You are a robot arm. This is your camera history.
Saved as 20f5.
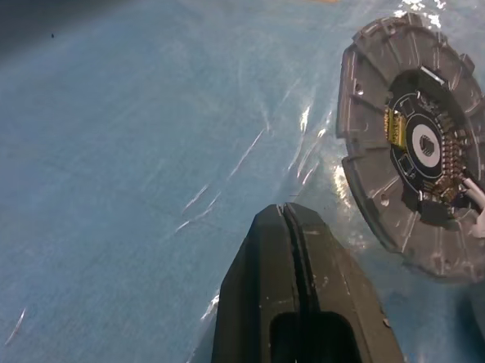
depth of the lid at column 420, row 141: 5 inches
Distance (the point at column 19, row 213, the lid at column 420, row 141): 7 inches
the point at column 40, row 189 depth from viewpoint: 7 inches
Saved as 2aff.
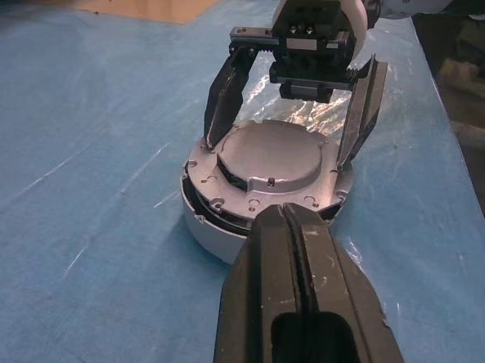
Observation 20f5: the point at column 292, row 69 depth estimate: 11 inches
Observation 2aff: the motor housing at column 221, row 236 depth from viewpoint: 6 inches
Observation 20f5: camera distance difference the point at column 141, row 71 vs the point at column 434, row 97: 5 inches
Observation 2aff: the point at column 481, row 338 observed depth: 6 inches
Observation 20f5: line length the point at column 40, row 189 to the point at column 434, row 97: 8 inches
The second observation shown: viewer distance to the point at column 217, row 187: 7 inches
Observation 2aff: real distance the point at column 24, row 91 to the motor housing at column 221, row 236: 11 inches
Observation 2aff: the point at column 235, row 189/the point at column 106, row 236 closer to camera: The point at column 235, row 189
